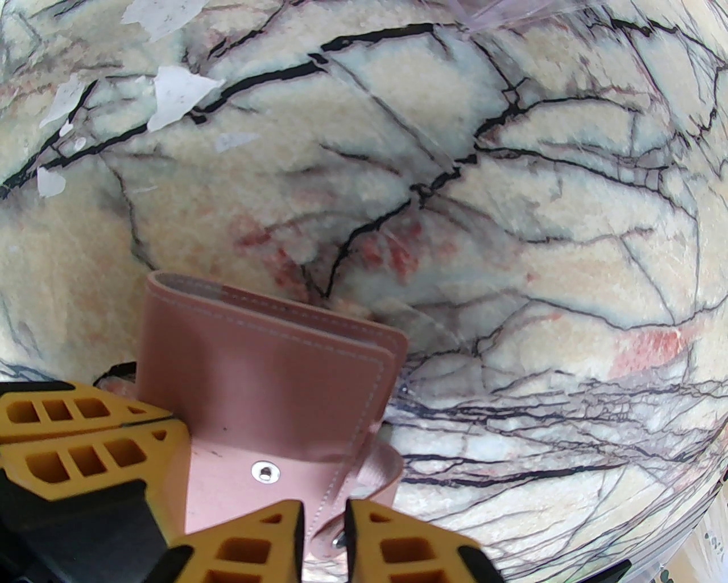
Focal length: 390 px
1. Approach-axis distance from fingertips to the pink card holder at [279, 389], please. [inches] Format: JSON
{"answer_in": 0.8}
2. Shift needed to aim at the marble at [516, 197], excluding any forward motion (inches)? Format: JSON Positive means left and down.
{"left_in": -2.3, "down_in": -2.5}
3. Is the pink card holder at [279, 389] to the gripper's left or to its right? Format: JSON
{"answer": "left"}
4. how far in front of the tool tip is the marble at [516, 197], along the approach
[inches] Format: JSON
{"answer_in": 2.0}
